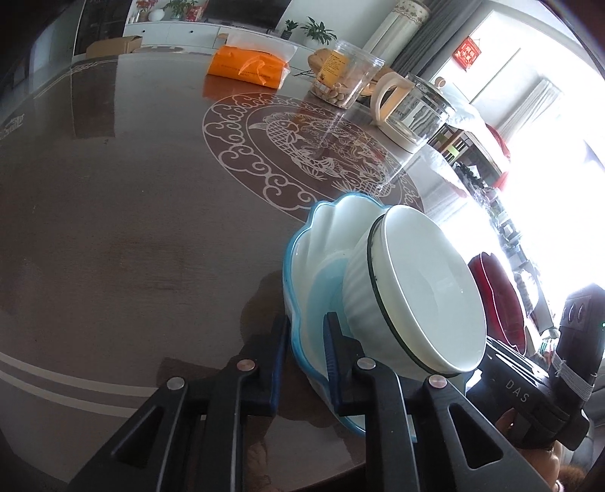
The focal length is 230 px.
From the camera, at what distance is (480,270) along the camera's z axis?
23.9 centimetres

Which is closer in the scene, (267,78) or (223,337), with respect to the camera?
(223,337)

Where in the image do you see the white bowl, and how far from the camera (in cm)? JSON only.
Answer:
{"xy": [424, 288], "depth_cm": 15.2}

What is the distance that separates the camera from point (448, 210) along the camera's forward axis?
1.396ft

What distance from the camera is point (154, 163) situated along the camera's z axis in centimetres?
16.3

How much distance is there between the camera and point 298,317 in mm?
101

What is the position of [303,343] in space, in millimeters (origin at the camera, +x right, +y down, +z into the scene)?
(-1, 36, 95)

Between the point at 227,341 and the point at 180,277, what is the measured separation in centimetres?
5.1

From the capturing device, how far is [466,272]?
0.15 metres

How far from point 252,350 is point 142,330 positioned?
3.00 inches

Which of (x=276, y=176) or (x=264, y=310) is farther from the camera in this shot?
(x=276, y=176)

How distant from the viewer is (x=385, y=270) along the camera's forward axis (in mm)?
94

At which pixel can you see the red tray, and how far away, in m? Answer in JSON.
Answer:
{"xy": [499, 299], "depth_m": 0.302}

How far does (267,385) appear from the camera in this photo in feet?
0.23

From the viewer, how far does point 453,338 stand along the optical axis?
0.428 ft

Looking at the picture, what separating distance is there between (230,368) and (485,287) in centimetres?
29.5

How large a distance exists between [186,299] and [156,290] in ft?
0.07

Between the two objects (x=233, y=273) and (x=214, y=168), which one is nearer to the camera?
(x=233, y=273)

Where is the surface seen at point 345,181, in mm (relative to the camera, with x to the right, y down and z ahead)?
(48, -97, 274)
